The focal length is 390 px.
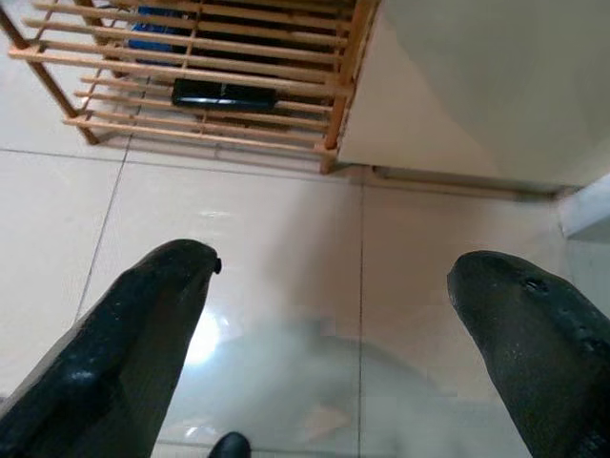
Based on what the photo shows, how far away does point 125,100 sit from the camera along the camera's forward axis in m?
0.821

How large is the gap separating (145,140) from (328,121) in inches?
16.34

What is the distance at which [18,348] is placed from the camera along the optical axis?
70.1cm

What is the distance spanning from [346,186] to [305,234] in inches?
5.69

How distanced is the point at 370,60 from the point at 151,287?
0.564 m

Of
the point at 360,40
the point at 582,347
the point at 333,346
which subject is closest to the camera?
the point at 582,347

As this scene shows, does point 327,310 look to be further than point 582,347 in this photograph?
Yes

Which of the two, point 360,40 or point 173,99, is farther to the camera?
point 173,99

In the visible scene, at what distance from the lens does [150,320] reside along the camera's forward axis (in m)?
0.065

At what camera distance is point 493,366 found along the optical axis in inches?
3.32

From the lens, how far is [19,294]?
73.6cm

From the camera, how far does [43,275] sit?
75.1 centimetres

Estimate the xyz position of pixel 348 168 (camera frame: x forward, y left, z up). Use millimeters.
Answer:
(877, -97, 128)

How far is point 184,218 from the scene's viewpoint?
2.655ft

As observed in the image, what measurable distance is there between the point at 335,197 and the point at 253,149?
0.716ft

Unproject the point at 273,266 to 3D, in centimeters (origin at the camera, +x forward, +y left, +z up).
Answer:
(79.3, 6.7, -8.6)

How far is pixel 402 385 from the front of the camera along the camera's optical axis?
74.8 centimetres

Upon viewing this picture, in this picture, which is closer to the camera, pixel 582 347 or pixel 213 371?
pixel 582 347

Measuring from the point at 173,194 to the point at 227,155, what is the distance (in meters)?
0.146

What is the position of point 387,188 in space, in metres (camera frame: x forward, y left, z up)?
(0.863, -0.183, 0.081)

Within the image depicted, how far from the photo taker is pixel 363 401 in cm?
73.1

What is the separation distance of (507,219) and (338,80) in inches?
19.89

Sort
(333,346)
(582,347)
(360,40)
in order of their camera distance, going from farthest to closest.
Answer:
(333,346) → (360,40) → (582,347)
